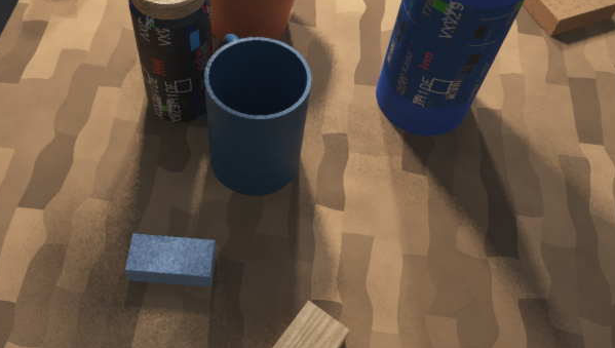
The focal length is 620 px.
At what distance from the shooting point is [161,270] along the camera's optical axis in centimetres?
45.1

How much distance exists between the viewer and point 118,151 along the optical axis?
52.6cm

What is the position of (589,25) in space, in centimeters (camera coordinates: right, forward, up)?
(30.1, 66.4, 15.9)

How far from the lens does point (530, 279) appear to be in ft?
1.637

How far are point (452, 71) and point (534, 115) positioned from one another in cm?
14.3

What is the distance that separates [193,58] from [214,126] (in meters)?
0.062

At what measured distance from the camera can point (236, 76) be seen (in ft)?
1.615

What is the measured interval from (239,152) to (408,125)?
0.570ft

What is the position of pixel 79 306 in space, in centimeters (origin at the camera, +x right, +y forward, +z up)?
(-16.8, 45.2, -9.8)

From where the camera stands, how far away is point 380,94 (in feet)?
1.867

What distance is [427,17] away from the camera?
460mm

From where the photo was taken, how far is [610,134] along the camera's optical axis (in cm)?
58.6

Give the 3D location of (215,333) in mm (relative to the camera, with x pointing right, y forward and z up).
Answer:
(-68, 452, -116)

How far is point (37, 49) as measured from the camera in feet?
1.892

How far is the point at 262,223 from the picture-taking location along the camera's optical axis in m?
0.503
